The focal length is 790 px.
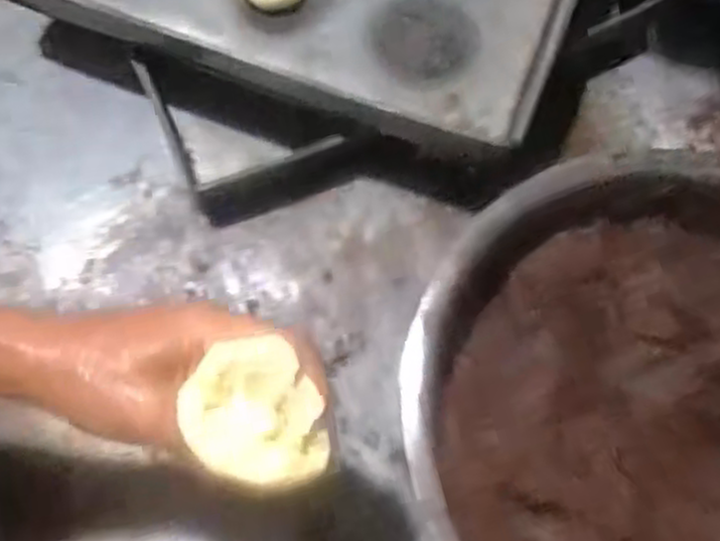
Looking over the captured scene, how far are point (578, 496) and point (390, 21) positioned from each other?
0.409m

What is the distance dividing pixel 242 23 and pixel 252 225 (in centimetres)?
17.5

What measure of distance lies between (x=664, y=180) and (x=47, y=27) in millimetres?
544

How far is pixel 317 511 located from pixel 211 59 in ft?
1.150

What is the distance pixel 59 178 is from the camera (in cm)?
67.7

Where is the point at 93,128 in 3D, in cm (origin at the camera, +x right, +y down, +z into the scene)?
(-24.0, -12.7, 68.8)

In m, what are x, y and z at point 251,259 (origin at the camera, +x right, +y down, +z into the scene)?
(-0.092, -0.010, 0.663)

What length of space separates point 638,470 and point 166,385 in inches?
12.07

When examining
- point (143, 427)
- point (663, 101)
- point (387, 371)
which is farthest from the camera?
point (663, 101)

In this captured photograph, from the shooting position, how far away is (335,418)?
62.5 cm

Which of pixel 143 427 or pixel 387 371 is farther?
pixel 387 371

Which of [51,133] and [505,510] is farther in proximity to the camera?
[51,133]

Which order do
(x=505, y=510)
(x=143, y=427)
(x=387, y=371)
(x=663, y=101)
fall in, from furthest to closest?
(x=663, y=101), (x=387, y=371), (x=505, y=510), (x=143, y=427)

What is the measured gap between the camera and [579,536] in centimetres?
49.7

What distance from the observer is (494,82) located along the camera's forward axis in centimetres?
64.4

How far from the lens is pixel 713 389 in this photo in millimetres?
527

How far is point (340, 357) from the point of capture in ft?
2.113

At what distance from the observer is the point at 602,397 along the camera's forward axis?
0.537 m

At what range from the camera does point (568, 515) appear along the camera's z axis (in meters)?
0.497

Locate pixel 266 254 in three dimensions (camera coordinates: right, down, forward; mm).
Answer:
(-79, -14, 664)

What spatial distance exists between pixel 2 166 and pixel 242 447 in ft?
1.431

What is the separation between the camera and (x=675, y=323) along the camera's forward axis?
528 mm

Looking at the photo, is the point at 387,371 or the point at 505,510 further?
the point at 387,371
